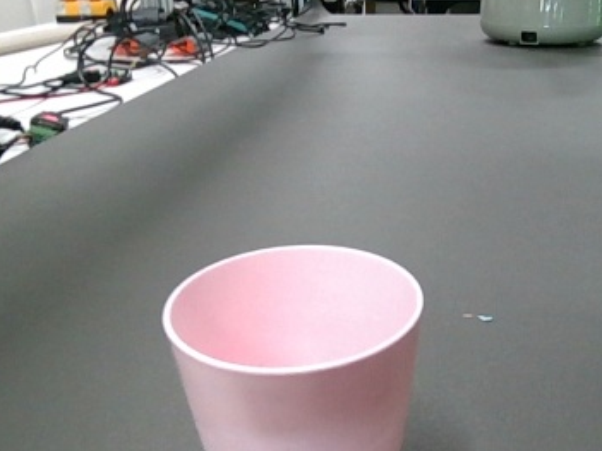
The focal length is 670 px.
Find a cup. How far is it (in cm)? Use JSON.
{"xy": [297, 396], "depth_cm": 16.6}
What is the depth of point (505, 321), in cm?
34.1
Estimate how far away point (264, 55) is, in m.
1.170
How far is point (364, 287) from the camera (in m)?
0.222
